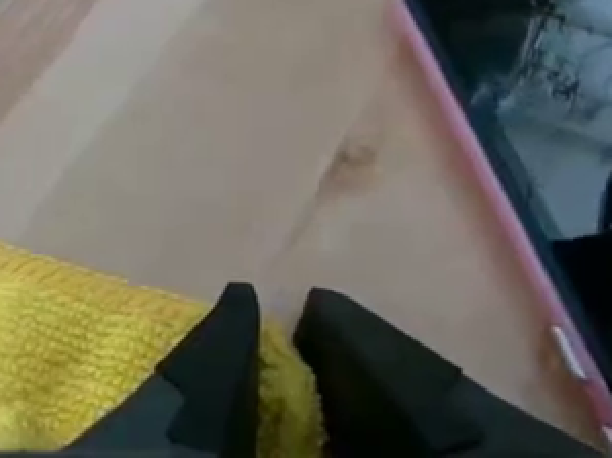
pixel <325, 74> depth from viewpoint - 13.0 centimetres
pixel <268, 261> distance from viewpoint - 11.0 centimetres
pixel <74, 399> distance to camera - 9.6 centimetres
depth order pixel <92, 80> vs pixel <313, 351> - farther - Pixel <92, 80>
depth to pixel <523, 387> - 10.3 centimetres
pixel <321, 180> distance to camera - 11.8 centimetres
